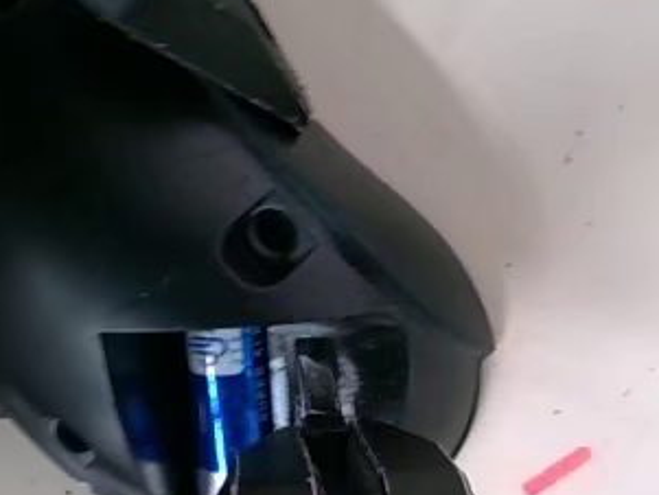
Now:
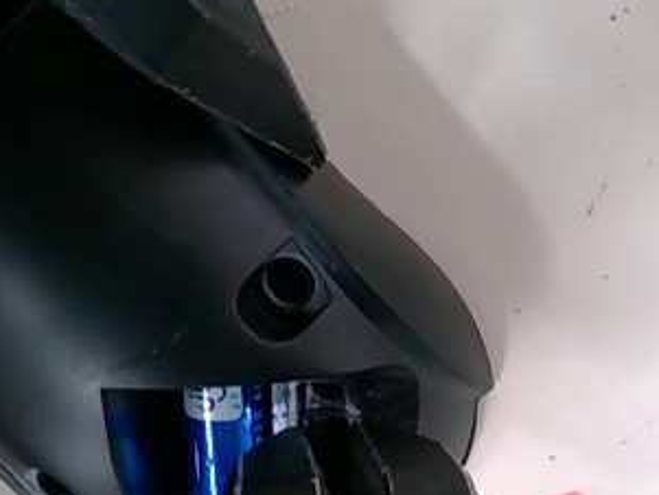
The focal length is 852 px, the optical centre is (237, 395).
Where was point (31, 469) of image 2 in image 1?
[49, 422]
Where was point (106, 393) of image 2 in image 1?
[105, 337]
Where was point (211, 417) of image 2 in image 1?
[213, 372]
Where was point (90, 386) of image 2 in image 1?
[90, 331]
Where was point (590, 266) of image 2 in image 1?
[574, 214]
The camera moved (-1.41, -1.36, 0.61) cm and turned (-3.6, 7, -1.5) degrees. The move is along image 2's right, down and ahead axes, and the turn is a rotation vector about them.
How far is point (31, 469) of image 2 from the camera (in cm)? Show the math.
Same point in image 1: (49, 422)
Lens distortion: small
With the camera's turn undone = (49, 422) rotated by (3.6, -7, 1.5) degrees = (-64, 362)
Parallax in y = 362 - 469 = -107 px
Pixels from centre = 362 - 395 = -33 px
Depth = (focal length × move down - pixels from centre × move ahead) / parallax = (852 × (-1.36) - (-33) × 0.61) / (-107) = (-1158.72 - (-20.13)) / (-107) = -1138.59 / (-107) = 10.6 cm
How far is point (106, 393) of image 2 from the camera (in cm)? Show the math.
Same point in image 1: (105, 337)
Lens distortion: small
With the camera's turn undone = (105, 337) rotated by (3.6, -7, 1.5) degrees = (-3, 276)
Parallax in y = 276 - 393 = -117 px
Pixels from centre = 276 - 395 = -119 px
Depth = (focal length × move down - pixels from centre × move ahead) / parallax = (852 × (-1.36) - (-119) × 0.61) / (-117) = (-1158.72 - (-72.59)) / (-117) = -1086.13 / (-117) = 9.3 cm
